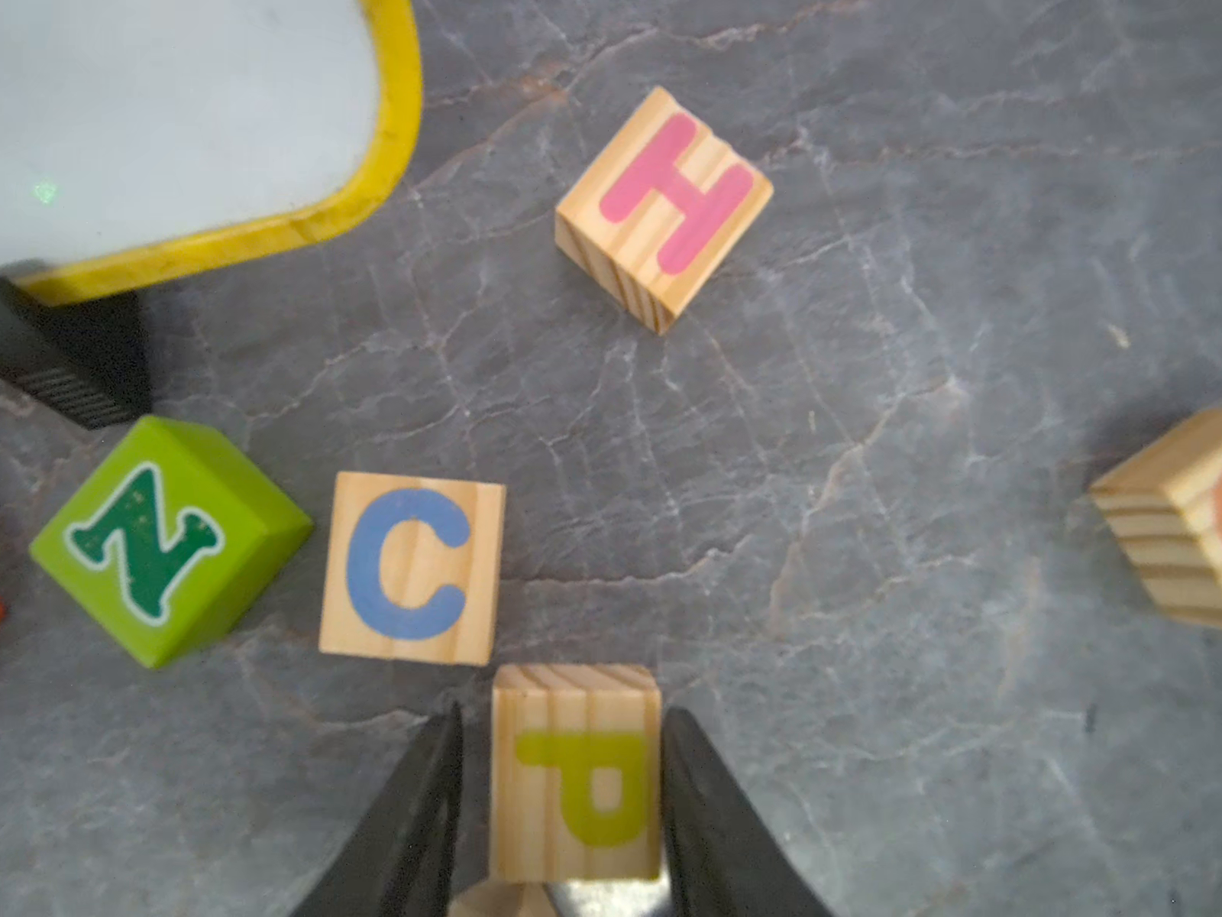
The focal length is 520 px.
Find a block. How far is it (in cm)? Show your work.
Pixel: (666, 199)
Edges: (596, 159), (719, 262)
Span in pixels = sqrt((719 - 596)^2 + (262 - 159)^2) = 160 px
True span ≈ 2.9 cm
Depth = focal length * true span / span in pixels = 520 * 2.9 / 160 = 9.4 cm
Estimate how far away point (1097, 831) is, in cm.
10.3
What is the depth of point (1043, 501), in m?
0.107
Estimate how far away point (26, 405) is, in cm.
10.4
